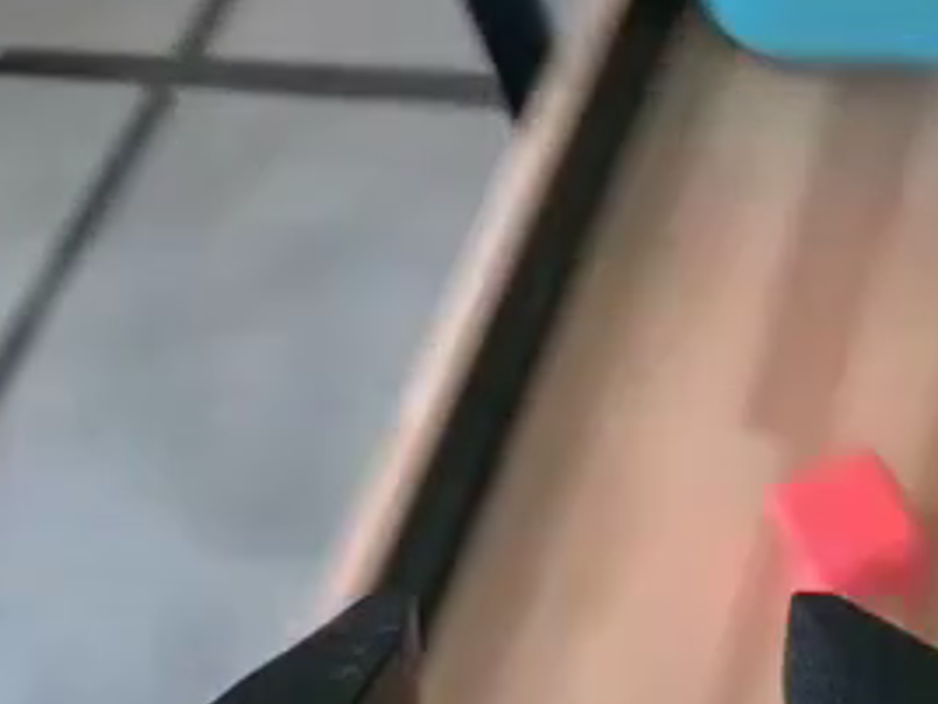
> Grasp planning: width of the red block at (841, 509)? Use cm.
3
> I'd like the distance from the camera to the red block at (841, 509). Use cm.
29
